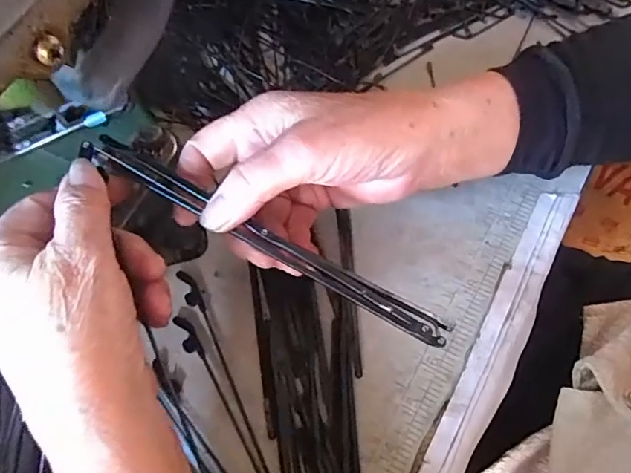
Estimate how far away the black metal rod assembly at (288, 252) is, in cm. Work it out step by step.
Edges: (90, 144), (446, 338)
Real span ~ 18.9 cm
Span in the image = sqrt((446 - 90)**2 + (338 - 144)**2) = 405 px
Focal length ~ 510 px
Depth = focal length * real span / span in the image = 510 * 18.9 / 405 = 23.8 cm
